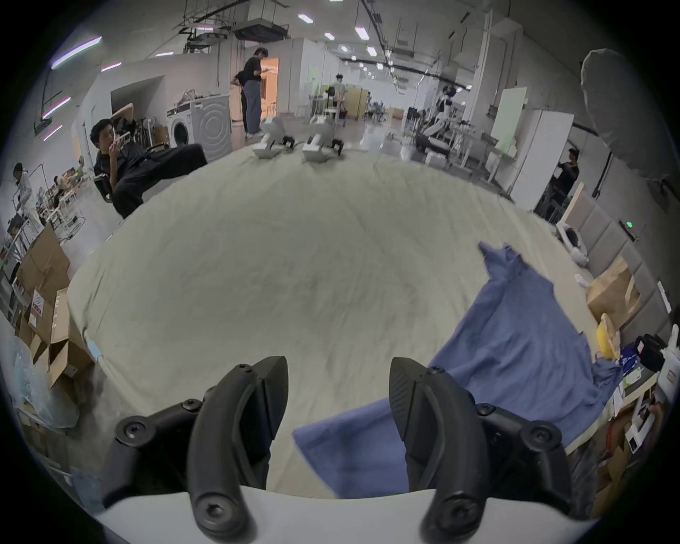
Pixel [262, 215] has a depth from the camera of 413 millimeters.
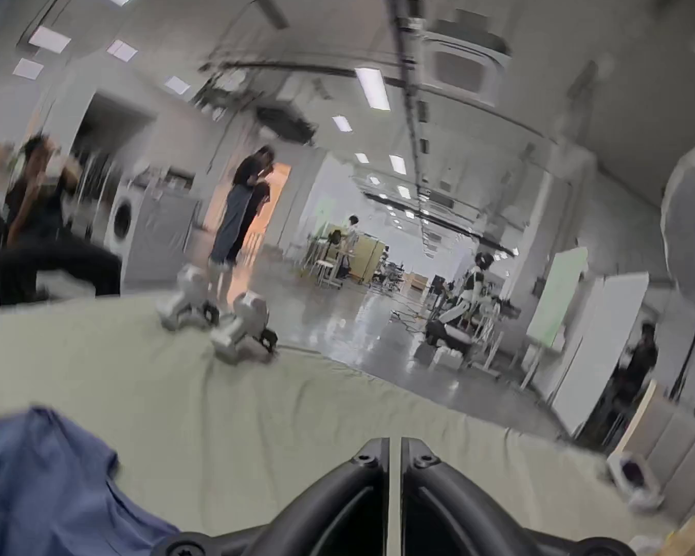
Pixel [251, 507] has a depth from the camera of 308 millimeters.
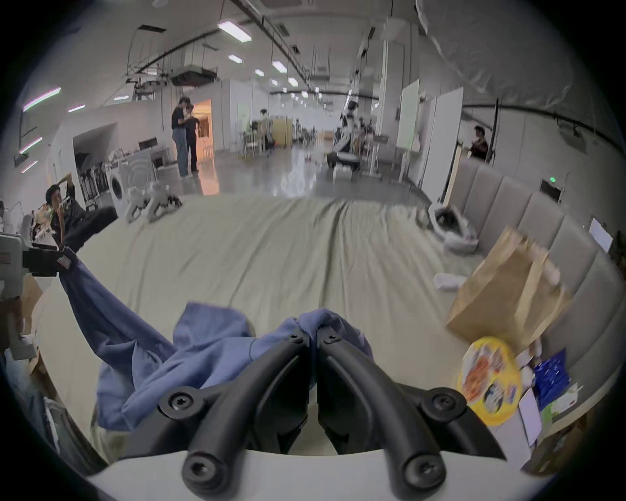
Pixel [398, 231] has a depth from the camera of 669 millimeters.
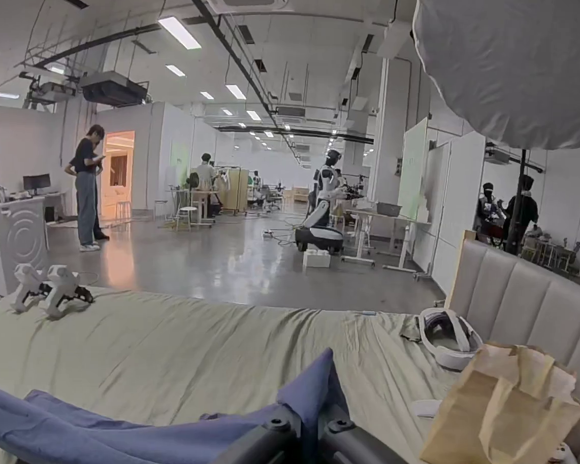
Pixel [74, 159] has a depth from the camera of 3282 millimeters.
